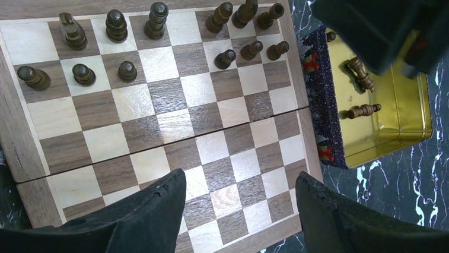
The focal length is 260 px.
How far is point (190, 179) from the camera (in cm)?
25.3
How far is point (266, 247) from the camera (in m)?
0.293
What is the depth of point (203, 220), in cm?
26.0
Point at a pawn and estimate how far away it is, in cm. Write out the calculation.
Location: (36, 78)
Opposite edges: (19, 68), (49, 86)
Size in pixels = √((49 − 19)² + (86 − 68)²) = 35 px
Actual size ≈ 2.5 cm
Distance from the camera = focal length × actual size / size in pixels = 260 × 2.5 / 35 = 18.6 cm
